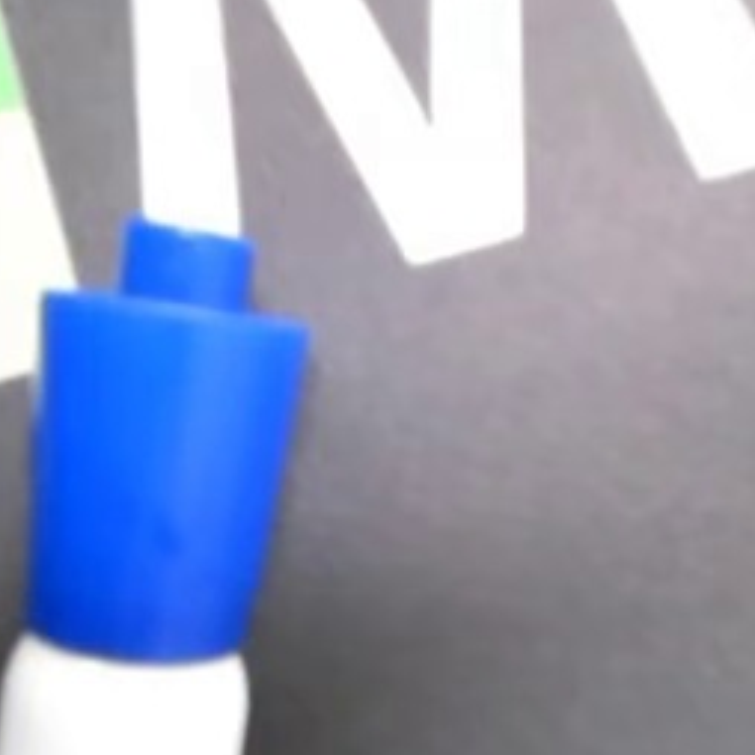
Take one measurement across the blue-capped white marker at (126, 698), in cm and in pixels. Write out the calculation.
Physical size ≈ 1.6 cm
Edge pixels: (4, 684), (246, 713)
Size in the image = √((246 − 4)² + (713 − 684)²) = 244 px
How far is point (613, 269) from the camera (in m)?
0.075
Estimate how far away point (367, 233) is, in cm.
7.7
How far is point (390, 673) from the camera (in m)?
0.079
